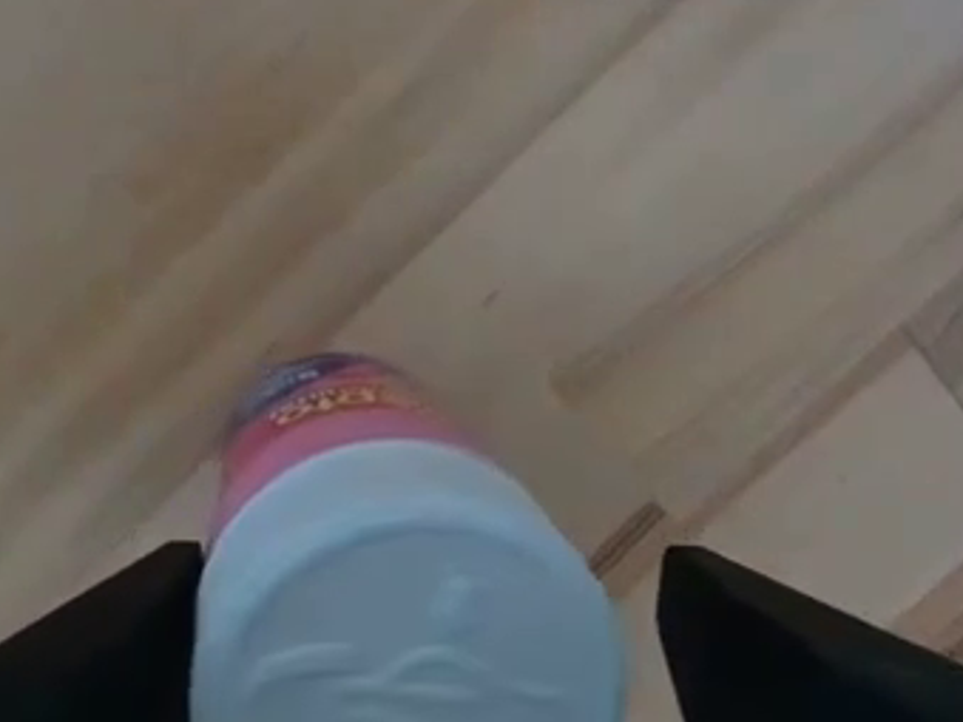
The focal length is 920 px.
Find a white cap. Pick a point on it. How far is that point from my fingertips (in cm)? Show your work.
Where the fingertips would meet: at (449, 596), depth ≈ 11.0 cm
White cap: at (407, 675), depth ≈ 7.5 cm
Forward = object depth − fingertip depth = 7.5 − 11.0 = -3.5 cm
Right of the fingertips ≈ -0.7 cm
Down from the fingertips ≈ 0.0 cm
Distance = √(forward² + right² + down²) = √((-3.5)² + (-0.7)² + 0.0²) = 3.6 cm
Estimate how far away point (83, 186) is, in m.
0.139
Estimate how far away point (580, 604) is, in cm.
7.5
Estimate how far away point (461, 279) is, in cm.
14.9
